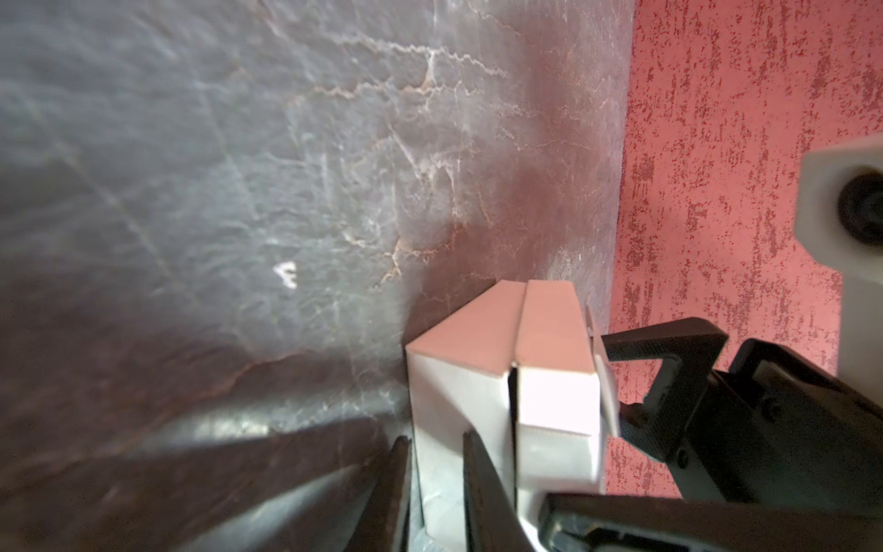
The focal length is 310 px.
Q1. How far forward along the gripper's axis does the box seen at [458, 348] sit relative to the gripper's fingertips (centimeters)? Digits only.
A1. 1.2

Q2. Vertically, in the gripper's view, how far is the box seen at [458, 348] from the jaws' center line (centimeters)? Digits only. Use signs: + is up.
A2. +2.7

Q3. For alignment with the box seen at [458, 348], what lateral step should the arm take (centimeters)? Digits only. Positive means right.
A3. +0.6

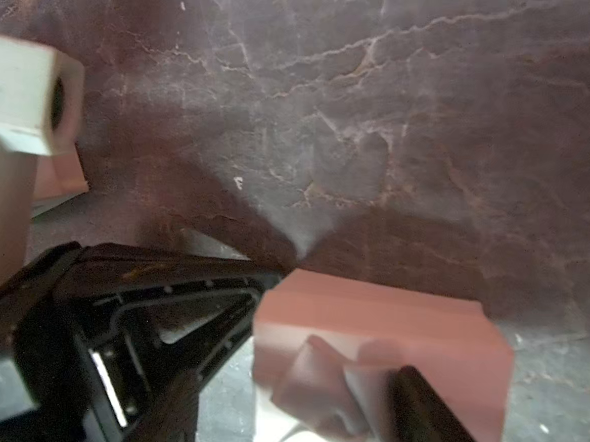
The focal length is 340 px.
Q4. How far forward along the gripper's axis does the lid seen at [63, 174] sit relative to the gripper's fingertips (centimeters)? Digits only.
A4. 10.0

Q5. Vertically, in the gripper's view, how far is the lid seen at [63, 174] from the jaws' center line (centimeters)? Digits only. Positive means up.
A5. +1.9

Q6. For alignment with the lid seen at [63, 174], what lateral step should the arm take (centimeters)? Digits only. Use signs: + is right.
A6. -11.9

